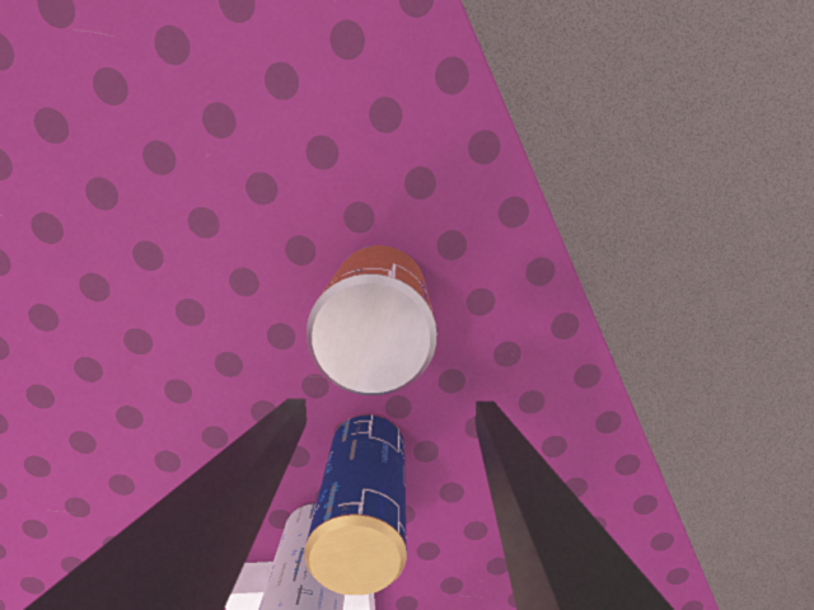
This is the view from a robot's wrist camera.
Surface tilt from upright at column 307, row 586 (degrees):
0 deg
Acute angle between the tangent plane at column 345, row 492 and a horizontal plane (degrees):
90 deg
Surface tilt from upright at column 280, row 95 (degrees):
90 deg
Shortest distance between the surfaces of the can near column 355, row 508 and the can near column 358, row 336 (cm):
8cm
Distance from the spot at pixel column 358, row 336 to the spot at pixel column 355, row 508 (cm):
12cm
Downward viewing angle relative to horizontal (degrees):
73 deg
